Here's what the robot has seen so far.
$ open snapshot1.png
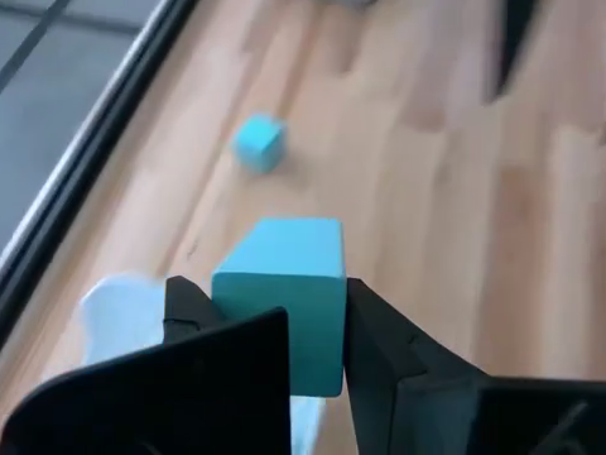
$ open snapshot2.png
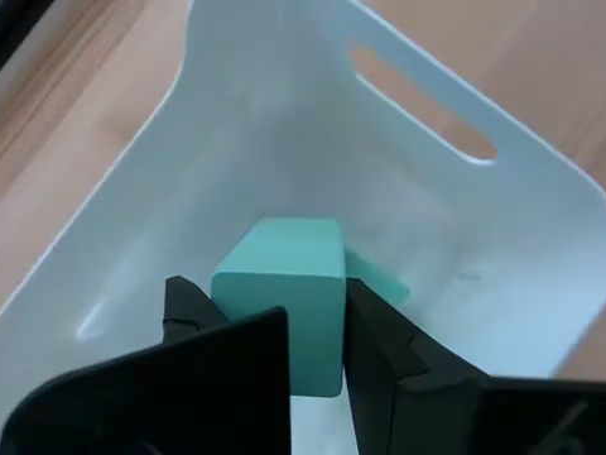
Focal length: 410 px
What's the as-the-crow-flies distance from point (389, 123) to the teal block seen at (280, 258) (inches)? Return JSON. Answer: {"value_in": 4.3}
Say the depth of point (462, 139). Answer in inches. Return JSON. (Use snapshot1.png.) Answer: {"value_in": 13.3}
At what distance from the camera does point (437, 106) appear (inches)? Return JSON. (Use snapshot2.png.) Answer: {"value_in": 7.3}
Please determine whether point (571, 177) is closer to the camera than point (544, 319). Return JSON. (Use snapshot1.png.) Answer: {"value": false}
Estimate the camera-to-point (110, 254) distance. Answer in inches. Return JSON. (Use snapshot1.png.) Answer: {"value_in": 12.3}
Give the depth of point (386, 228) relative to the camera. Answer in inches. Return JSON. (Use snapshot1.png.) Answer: {"value_in": 12.1}
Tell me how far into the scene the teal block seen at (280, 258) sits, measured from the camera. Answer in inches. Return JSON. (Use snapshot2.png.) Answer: {"value_in": 4.0}
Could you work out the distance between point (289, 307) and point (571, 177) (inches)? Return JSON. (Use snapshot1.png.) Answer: {"value_in": 12.4}
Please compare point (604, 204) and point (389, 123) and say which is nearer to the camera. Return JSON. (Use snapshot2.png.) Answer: {"value": "point (604, 204)"}
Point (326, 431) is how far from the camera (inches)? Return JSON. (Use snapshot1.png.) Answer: {"value_in": 9.9}
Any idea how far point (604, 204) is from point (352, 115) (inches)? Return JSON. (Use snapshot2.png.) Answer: {"value_in": 4.2}
